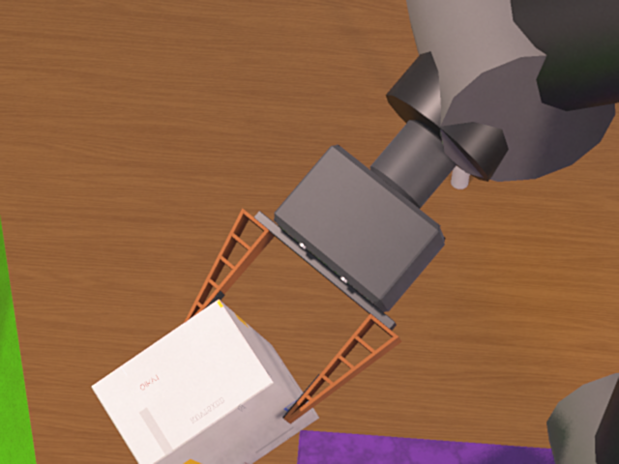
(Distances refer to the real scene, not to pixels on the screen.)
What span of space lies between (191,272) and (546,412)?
0.592m

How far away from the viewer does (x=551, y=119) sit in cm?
106.9

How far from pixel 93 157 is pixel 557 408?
1.727 metres

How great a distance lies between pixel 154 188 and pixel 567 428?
1.668 metres

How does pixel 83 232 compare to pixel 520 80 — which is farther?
pixel 83 232

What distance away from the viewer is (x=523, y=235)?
2808 millimetres

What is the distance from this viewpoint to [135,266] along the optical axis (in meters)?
2.736

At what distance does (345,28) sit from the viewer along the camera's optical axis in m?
3.120

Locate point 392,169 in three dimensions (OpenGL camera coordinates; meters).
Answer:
(0.051, 0.039, -1.080)

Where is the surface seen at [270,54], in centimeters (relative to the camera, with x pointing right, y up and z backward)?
(-6.9, 31.1, -306.8)

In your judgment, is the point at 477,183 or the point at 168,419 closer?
the point at 168,419

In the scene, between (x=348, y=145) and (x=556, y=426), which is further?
(x=348, y=145)

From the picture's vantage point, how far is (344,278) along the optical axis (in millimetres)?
1074

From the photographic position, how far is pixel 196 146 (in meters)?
2.913

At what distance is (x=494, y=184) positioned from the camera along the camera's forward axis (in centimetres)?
288.0

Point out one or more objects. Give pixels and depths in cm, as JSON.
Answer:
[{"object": "box", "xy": [204, 394], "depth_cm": 100.3}]

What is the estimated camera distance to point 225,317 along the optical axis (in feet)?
3.318

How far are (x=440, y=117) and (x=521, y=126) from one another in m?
0.052
